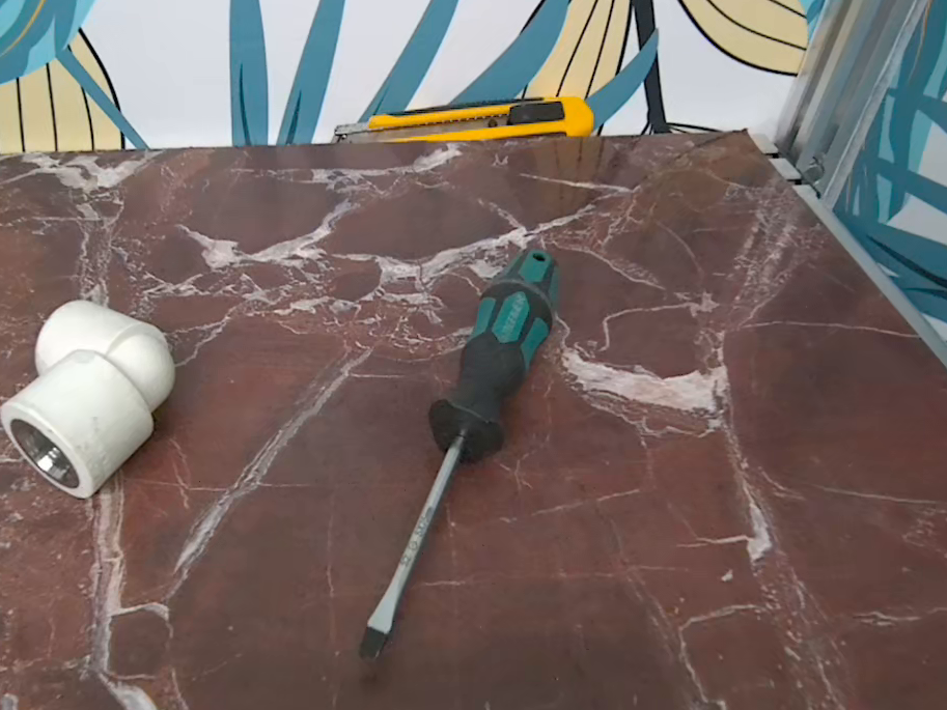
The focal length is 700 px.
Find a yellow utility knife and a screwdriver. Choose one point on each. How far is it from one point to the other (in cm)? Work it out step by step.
Yellow utility knife: pixel (539, 116), depth: about 42.2 cm
Screwdriver: pixel (511, 328), depth: about 26.0 cm
Gap in the image plane: about 14.1 cm
Depth gap = 42.2 - 26.0 = 16.2 cm
Straight-line distance = sqrt(gap in the image plane^2 + depth gap^2) = sqrt(14.1^2 + 16.2^2) = 21.5 cm
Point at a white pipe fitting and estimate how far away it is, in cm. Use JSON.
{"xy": [76, 419], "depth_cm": 22.1}
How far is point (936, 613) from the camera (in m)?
0.219
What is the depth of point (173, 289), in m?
0.315
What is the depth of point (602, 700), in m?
0.199
